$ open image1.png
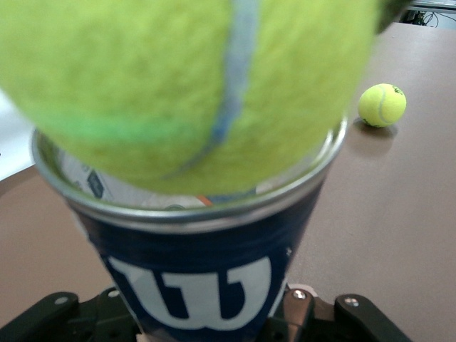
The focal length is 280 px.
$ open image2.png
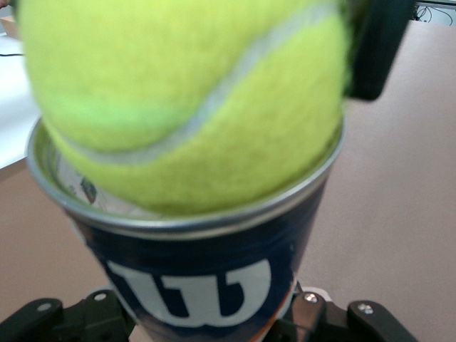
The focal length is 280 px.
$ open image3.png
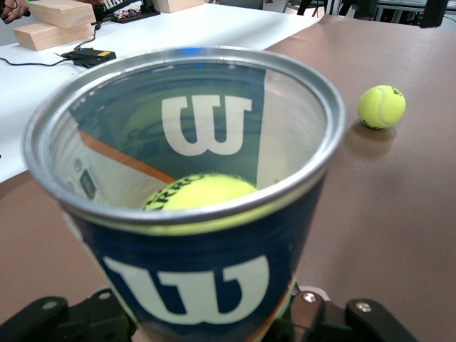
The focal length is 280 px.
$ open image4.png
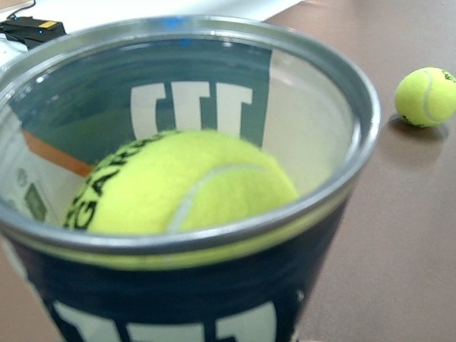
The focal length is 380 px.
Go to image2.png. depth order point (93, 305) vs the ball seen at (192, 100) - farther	point (93, 305)
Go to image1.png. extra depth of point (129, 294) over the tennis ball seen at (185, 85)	2.5 cm
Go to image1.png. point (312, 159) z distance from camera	7.4 cm
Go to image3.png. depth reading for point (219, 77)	12.3 cm
